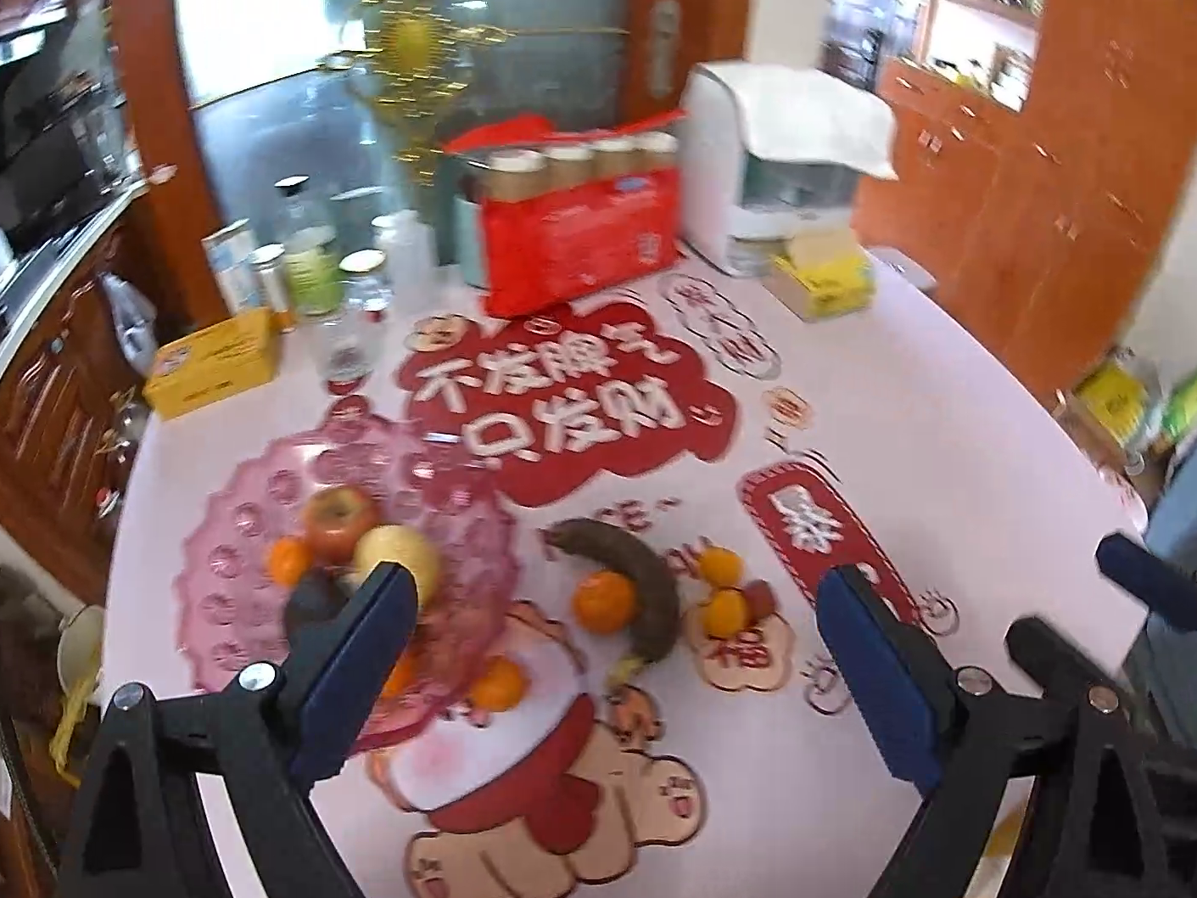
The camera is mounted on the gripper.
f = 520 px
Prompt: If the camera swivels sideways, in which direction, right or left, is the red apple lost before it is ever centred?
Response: right

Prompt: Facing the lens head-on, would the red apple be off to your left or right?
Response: right

